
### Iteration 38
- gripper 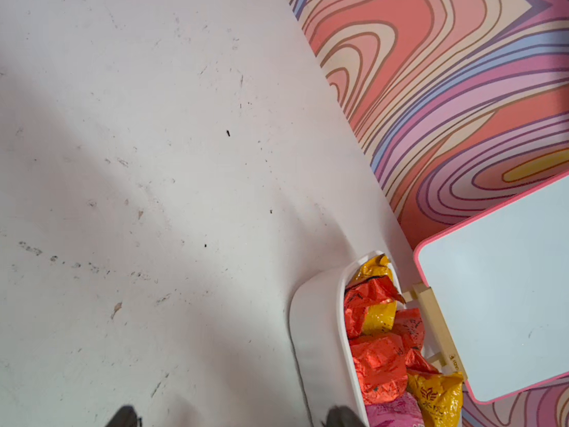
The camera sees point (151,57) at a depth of 27.4 centimetres.
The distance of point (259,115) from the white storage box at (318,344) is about 23.0 centimetres.
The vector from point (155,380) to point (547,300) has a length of 63.8 centimetres.

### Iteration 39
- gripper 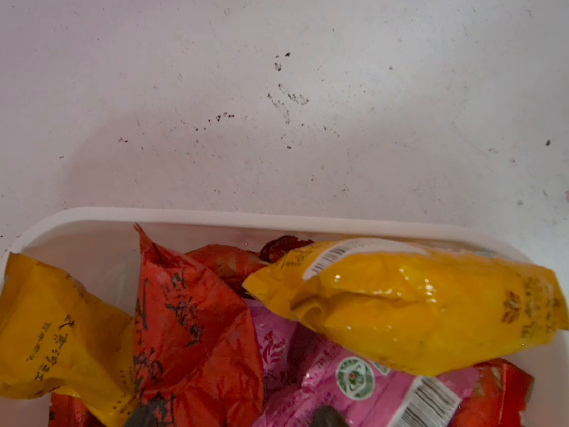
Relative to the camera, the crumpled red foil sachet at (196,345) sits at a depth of 11.9 centimetres.

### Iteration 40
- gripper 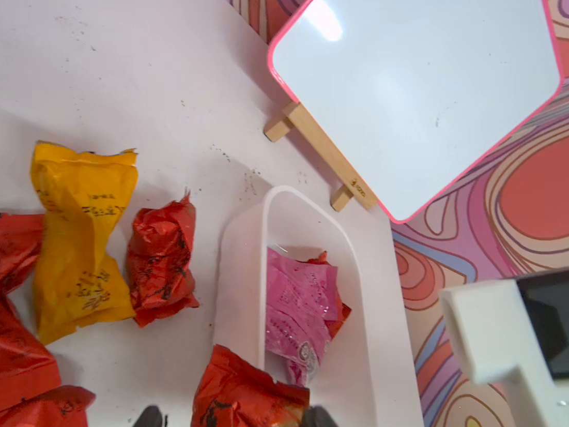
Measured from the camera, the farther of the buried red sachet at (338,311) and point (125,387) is the buried red sachet at (338,311).
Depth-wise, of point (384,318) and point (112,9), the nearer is point (112,9).

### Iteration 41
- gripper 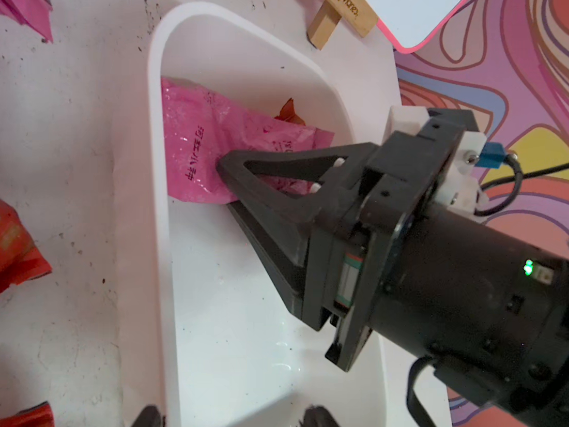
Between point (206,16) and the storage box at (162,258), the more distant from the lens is point (206,16).
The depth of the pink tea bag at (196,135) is 18.1 centimetres.
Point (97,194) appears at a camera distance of 16.6 centimetres.

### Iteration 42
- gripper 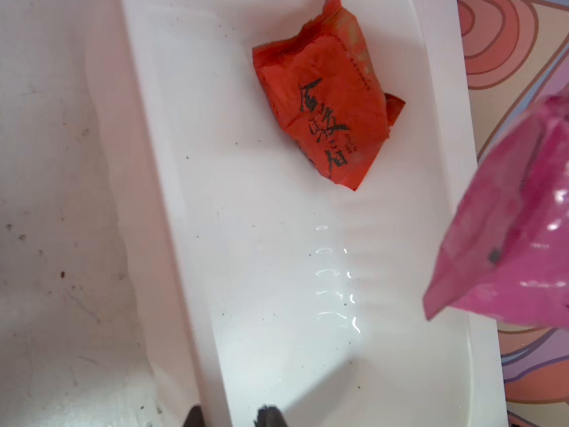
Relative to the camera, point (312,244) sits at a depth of 21.3 centimetres.
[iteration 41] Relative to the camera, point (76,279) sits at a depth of 15.1 centimetres.
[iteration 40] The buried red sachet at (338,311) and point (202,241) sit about 15.1 centimetres from each other.
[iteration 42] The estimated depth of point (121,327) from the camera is 12.5 centimetres.
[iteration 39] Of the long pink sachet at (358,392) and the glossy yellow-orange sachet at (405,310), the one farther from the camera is the long pink sachet.
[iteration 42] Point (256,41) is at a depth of 18.9 centimetres.
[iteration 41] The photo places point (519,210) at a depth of 52.7 centimetres.
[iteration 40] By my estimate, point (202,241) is 30.0 centimetres from the camera.
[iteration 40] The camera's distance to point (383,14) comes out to 40.8 centimetres.
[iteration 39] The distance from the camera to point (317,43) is 22.4 centimetres.
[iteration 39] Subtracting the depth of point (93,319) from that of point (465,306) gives -2.3 centimetres.
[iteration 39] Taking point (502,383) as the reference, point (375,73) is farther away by 6.0 centimetres.
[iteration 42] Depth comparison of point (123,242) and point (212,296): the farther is point (212,296).
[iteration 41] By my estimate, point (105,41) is 18.6 centimetres from the camera.
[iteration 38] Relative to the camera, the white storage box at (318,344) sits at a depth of 31.9 centimetres.
